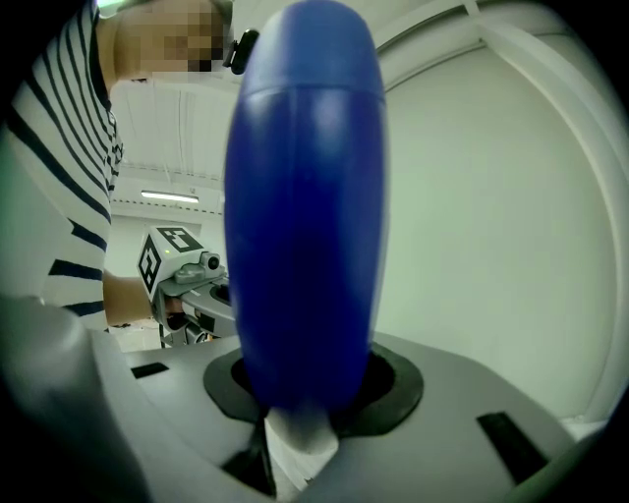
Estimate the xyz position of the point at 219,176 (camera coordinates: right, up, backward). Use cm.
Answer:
(-178.2, 139.6, -232.4)

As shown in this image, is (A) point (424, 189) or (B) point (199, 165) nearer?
(A) point (424, 189)

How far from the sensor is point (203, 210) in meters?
3.759

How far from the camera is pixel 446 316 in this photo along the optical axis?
0.476 meters

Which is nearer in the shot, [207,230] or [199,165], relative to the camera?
[199,165]

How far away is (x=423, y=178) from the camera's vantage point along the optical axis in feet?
1.995

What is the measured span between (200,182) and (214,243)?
2.121 m

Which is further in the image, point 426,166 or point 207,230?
point 207,230

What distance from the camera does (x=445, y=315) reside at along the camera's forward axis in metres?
0.480

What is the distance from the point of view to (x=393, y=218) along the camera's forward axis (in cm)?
73.6

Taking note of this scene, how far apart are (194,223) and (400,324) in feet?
17.826

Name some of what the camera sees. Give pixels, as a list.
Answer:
- blue bottle [305, 216]

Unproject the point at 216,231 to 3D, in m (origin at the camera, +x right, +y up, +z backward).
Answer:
(-3.016, 0.600, -4.051)

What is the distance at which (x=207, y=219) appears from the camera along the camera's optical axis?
3983 mm

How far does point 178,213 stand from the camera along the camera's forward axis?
11.573 ft

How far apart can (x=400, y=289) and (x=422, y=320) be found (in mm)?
183

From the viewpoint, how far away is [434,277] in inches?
21.47

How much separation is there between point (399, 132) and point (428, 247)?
730 millimetres
